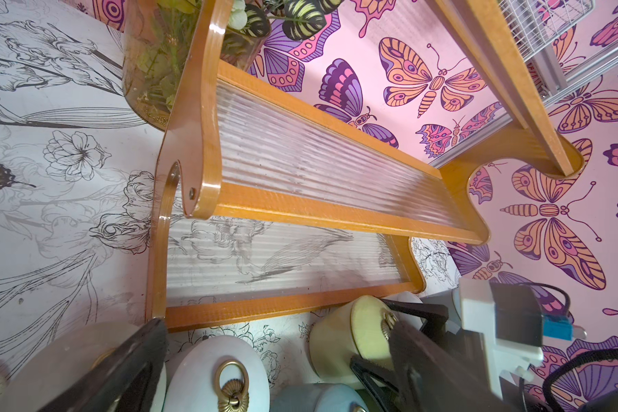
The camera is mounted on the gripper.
Is the white cylindrical tea canister at [218, 370] left or right of the gripper, and by how much? Measure in centimeters.
Answer: Left by 4.1 cm
What depth does the camera see the white cylindrical tea canister at [218, 370] at? Measure in centimeters.
Answer: 15.1 cm
